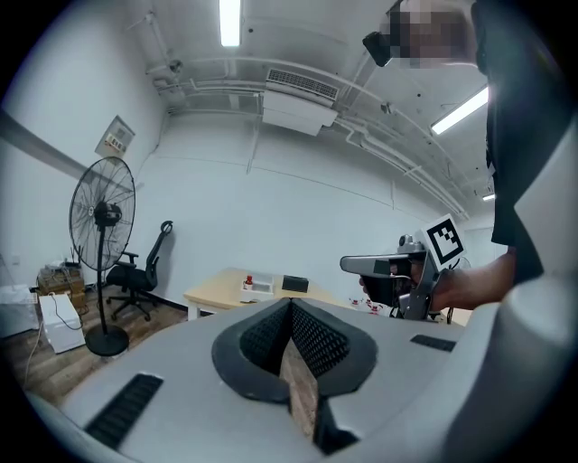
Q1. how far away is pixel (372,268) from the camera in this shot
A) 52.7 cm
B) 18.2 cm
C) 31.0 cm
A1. B

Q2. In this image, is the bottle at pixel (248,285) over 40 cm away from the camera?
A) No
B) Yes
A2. B

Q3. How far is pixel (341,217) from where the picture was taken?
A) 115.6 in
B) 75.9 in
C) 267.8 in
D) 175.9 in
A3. B

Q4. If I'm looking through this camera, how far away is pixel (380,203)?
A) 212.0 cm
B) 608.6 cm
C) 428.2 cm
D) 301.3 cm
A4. A

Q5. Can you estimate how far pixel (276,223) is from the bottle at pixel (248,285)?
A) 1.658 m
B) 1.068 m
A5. B

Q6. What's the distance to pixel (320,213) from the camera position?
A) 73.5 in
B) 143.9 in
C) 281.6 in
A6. A

